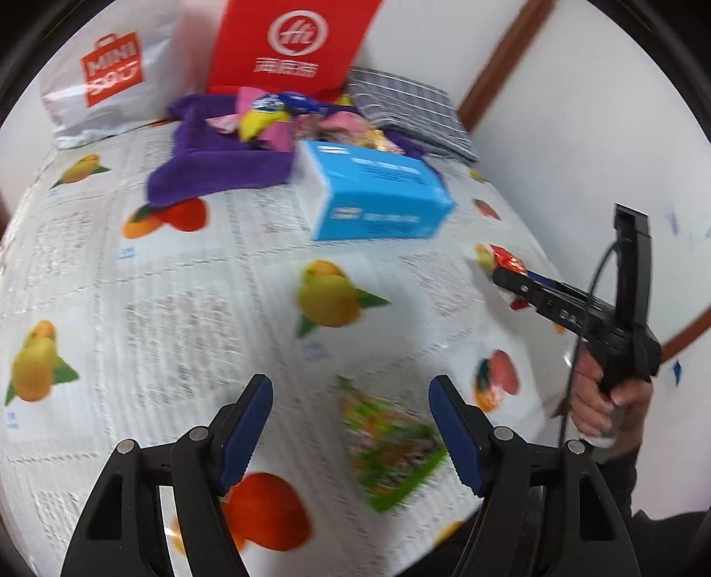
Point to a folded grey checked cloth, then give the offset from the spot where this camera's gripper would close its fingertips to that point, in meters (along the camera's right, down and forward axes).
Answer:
[409, 111], offset (0.121, -0.439, 0.315)

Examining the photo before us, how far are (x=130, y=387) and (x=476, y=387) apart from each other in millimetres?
265

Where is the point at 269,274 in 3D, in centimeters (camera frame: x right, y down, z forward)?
(-6.2, -2.6, 20.1)

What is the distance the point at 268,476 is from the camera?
0.13 m

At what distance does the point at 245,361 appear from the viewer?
16.0cm

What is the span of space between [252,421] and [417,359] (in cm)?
15.4

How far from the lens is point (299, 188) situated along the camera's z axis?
243mm

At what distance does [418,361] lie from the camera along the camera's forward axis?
0.21 m

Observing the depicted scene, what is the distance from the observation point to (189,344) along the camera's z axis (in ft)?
0.49

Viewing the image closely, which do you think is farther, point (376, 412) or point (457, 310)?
point (457, 310)

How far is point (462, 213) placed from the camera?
0.39 m

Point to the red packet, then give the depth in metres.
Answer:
(507, 259), 0.232 metres

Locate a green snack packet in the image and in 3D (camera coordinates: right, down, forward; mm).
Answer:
(390, 448), at (26, 93, 163)

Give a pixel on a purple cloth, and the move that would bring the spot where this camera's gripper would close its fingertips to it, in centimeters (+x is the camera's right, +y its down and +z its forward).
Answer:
(213,164), offset (-12.5, -16.7, 7.2)

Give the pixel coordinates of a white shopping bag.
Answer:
(101, 80)

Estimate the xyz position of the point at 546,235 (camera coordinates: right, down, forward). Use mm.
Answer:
(526, -197, 577)

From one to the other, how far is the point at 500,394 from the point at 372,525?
169 mm

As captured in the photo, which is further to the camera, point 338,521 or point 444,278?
point 444,278

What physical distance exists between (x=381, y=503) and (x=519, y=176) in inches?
31.64

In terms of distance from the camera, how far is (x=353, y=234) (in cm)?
24.9

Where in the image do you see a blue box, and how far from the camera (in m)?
[378,191], 0.216 m

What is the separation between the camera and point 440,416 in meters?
0.10

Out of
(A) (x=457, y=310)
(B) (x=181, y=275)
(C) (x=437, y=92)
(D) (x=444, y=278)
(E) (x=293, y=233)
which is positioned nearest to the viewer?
(B) (x=181, y=275)
